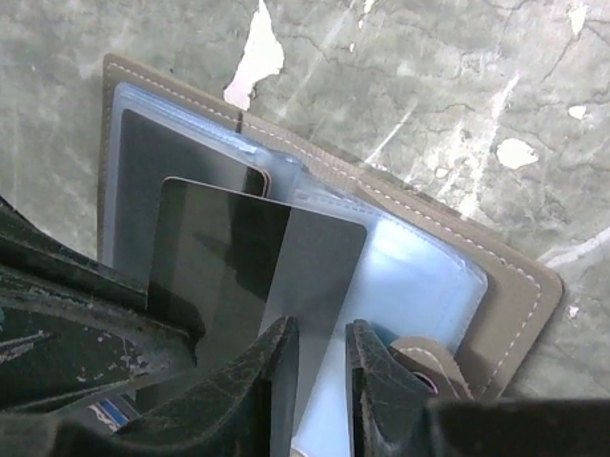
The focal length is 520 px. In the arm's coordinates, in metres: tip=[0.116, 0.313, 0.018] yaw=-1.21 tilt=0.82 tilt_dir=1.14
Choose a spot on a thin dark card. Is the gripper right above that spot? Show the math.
Thin dark card: pixel (242, 262)
Where the gripper would land: (335, 322)
Gap right in the picture ≈ -0.022 m
Gap up in the picture ≈ 0.018 m
Picture right, in the arm's axes = (cos(yaw), sin(yaw)) = (cos(-1.21), sin(-1.21)) = (0.353, -0.936)
Picture up, in the arm's axes = (-sin(yaw), cos(yaw)) = (0.936, 0.353)
Move = gap right * picture right + gap up * picture up = -0.022 * (0.353, -0.936) + 0.018 * (0.936, 0.353) = (0.009, 0.027) m
Target = tip + move = (0.116, 0.313) + (0.009, 0.027) = (0.125, 0.340) m
Distance to move = sqrt(0.009^2 + 0.027^2) = 0.028 m
Lined up (within 0.02 m)? 0.028 >= 0.02, so no
